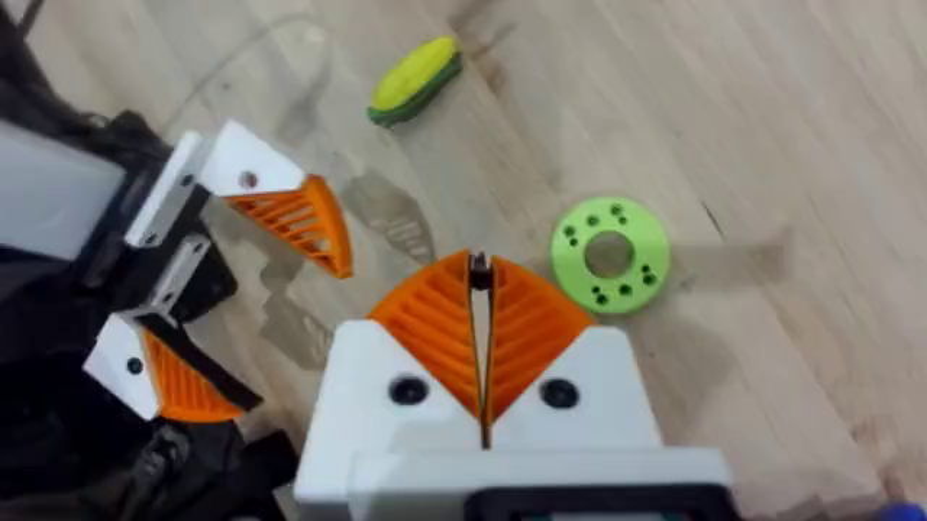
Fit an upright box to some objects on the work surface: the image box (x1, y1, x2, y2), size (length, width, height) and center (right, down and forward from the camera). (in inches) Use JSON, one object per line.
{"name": "green plastic ring", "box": [550, 197, 671, 314], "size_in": [3.5, 3.4, 0.8], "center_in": [4.4, -0.2, 16.2]}
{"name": "yellow green toy corn", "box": [368, 36, 462, 127], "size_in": [3.5, 1.4, 1.1], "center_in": [-1.5, -5.7, 17.1]}

